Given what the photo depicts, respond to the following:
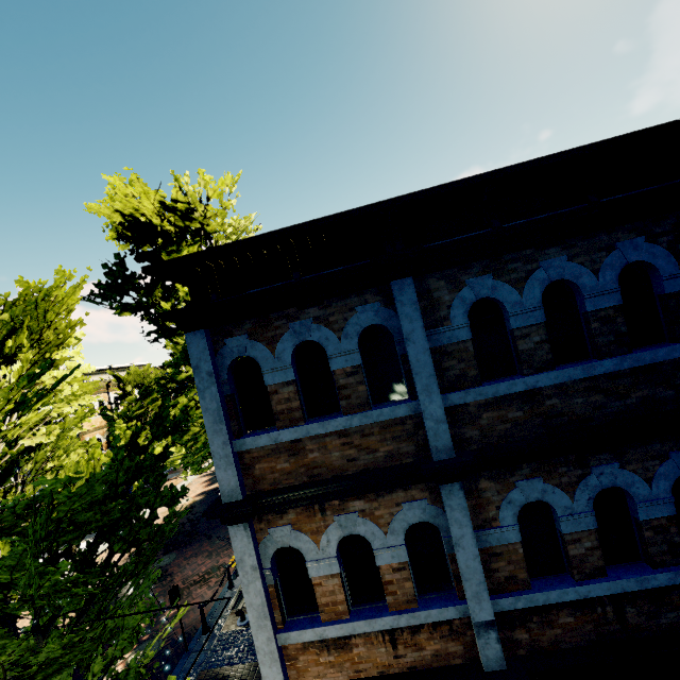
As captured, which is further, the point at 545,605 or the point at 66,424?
the point at 66,424

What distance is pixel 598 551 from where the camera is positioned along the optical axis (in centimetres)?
449

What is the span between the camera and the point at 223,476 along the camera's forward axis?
4820 millimetres

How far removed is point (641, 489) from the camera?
4426mm

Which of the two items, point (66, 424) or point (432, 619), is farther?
point (66, 424)

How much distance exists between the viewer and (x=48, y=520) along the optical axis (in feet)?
13.4

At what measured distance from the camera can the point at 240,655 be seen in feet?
32.3

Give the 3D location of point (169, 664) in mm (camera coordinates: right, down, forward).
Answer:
(-5157, 9815, 10281)

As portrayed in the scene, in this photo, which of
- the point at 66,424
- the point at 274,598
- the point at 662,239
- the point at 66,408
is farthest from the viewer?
the point at 66,408

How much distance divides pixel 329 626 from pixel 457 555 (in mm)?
2065

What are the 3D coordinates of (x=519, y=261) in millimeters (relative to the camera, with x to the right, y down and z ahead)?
(2415, -1053, 4586)

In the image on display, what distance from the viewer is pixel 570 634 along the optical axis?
453cm

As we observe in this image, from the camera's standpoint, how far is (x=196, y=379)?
486 cm

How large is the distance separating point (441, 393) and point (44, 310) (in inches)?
251

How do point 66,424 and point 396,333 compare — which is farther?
point 66,424

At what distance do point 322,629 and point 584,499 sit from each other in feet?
13.1

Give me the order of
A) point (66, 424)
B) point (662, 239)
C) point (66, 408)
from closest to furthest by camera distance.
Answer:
1. point (662, 239)
2. point (66, 424)
3. point (66, 408)

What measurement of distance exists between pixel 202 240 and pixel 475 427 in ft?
46.5

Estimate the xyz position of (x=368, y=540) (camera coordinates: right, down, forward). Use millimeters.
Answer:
(395, 2807, 4766)

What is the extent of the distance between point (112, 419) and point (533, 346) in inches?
1088

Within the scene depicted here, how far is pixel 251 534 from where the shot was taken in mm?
4797

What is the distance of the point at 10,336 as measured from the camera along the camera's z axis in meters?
5.13

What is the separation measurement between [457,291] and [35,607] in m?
6.79
